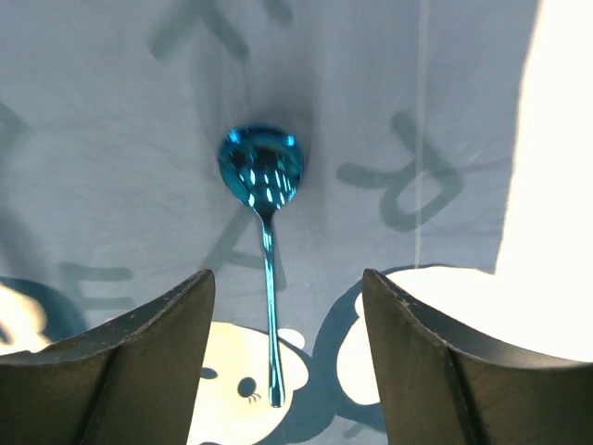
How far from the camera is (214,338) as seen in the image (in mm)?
230

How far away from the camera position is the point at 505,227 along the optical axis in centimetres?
20.4

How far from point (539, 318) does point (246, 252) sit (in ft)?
0.651

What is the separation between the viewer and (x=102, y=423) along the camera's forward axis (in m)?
0.061

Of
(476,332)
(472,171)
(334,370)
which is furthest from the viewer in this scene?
(334,370)

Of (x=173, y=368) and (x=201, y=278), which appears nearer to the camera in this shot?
(x=173, y=368)

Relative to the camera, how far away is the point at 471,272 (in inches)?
8.55

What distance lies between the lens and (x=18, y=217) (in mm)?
184

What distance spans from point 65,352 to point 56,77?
0.457 ft

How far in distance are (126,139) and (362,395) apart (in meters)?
0.229

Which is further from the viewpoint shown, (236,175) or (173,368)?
(236,175)

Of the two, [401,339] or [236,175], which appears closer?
[401,339]

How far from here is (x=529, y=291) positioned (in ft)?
0.746

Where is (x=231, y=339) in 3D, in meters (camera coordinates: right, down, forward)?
(-0.042, 0.073, 0.231)

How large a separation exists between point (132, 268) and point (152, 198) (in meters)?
0.046

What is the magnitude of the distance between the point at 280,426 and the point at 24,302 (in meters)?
0.194

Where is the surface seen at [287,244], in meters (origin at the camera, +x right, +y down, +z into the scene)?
(-0.005, 0.010, 0.201)

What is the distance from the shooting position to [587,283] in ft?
0.745

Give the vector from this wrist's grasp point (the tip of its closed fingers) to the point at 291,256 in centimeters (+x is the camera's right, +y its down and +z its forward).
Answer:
(0.1, -0.3, 5.6)

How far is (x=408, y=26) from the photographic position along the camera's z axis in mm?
155

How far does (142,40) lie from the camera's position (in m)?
0.151

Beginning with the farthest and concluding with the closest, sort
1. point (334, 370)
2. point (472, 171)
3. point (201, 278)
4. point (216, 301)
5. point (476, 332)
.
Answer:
point (334, 370) > point (216, 301) > point (472, 171) > point (201, 278) > point (476, 332)

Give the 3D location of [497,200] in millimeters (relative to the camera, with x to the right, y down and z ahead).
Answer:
(109, -14, 196)

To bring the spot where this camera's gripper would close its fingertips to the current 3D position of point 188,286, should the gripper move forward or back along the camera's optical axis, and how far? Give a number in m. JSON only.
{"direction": "back", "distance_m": 0.029}

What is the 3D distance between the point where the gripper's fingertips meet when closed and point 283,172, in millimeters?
52

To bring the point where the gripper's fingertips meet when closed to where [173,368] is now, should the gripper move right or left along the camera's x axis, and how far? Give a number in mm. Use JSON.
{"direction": "left", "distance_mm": 28}

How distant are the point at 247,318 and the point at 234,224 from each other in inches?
2.57
